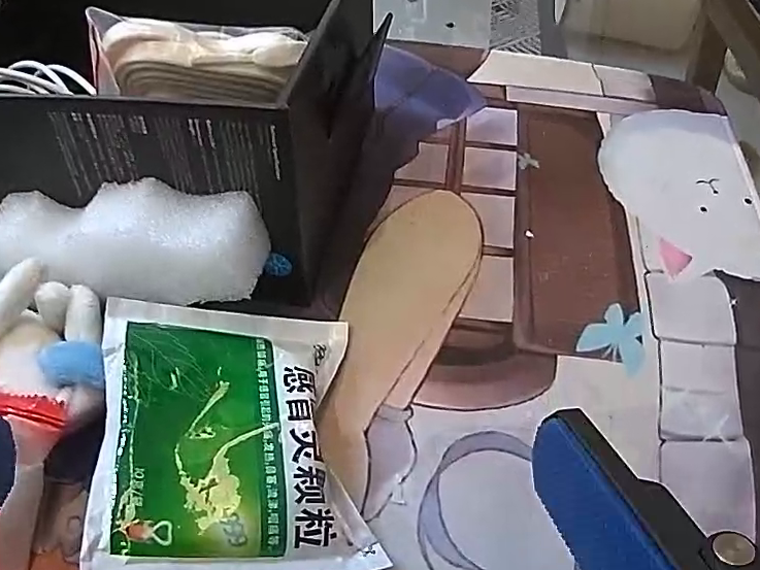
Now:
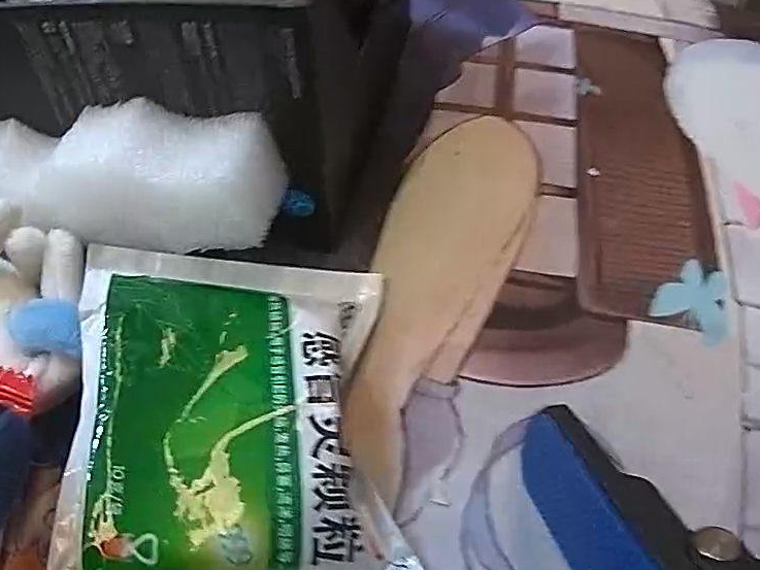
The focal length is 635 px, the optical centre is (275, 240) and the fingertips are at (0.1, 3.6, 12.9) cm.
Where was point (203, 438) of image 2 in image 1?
[206, 448]
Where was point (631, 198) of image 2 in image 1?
[562, 255]
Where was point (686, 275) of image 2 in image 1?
[609, 317]
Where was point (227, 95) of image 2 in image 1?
[222, 177]
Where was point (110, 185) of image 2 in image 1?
[125, 248]
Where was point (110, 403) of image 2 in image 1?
[131, 420]
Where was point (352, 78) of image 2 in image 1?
[323, 163]
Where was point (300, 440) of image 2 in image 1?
[283, 449]
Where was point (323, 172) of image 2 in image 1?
[299, 240]
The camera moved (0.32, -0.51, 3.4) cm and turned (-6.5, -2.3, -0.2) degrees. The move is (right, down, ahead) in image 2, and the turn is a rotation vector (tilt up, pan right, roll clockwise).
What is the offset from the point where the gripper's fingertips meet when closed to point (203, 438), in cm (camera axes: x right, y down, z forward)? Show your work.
Same point in image 1: (206, 448)
Lens distortion: small
Corrected for the turn = (206, 448) rotated by (6.5, 2.3, 0.2) degrees = (233, 370)
Disparity in y = 370 - 438 = -68 px
Pixels from centre = 370 - 240 = 130 px
Depth = (focal length * move down - pixels from centre * move ahead) / disparity = (635 * (-0.51) - 130 * 3.4) / (-68) = (-323.85 - 442) / (-68) = -765.85 / (-68) = 11.3 cm
Right of the camera: about -1.3 cm
Down from the camera: about 3.7 cm
Offset = (right, down, depth) - fingertips = (-1.3, 3.7, 11.3) - (0.1, 3.6, 12.9) = (-1.4, 0.1, -1.6) cm
Would the fingertips close on that exact spot? yes
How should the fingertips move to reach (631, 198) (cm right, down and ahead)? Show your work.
Same point in image 1: (562, 255)
Lens distortion: too large to triangulate
Depth by eye: about 16.5 cm
Right of the camera: about 10.5 cm
Down from the camera: about -1.2 cm
Offset = (right, down, depth) - fingertips = (10.5, -1.2, 16.5) - (0.1, 3.6, 12.9) = (10.4, -4.8, 3.6) cm
Would the fingertips close on that exact spot? no
